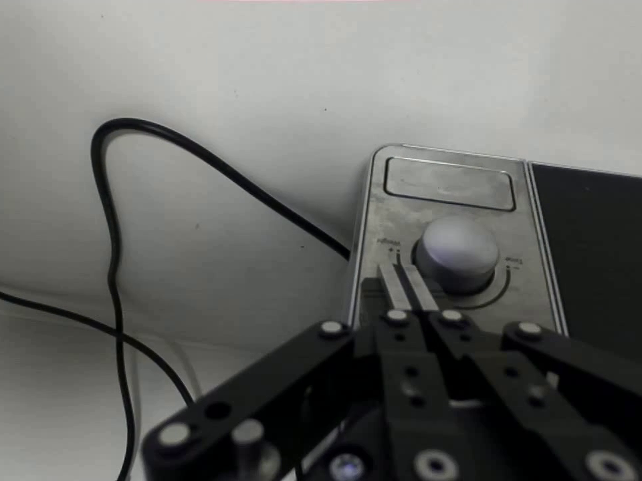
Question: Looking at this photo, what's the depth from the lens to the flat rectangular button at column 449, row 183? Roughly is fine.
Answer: 220 mm.

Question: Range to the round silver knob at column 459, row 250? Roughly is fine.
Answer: 179 mm.

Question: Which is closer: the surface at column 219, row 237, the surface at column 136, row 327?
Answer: The surface at column 219, row 237.

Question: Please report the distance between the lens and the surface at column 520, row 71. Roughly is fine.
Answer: 215 mm.

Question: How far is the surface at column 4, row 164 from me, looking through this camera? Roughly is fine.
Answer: 320 mm.

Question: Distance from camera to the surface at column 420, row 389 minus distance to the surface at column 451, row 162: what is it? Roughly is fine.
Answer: -140 mm.

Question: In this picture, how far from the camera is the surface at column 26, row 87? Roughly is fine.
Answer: 265 mm.

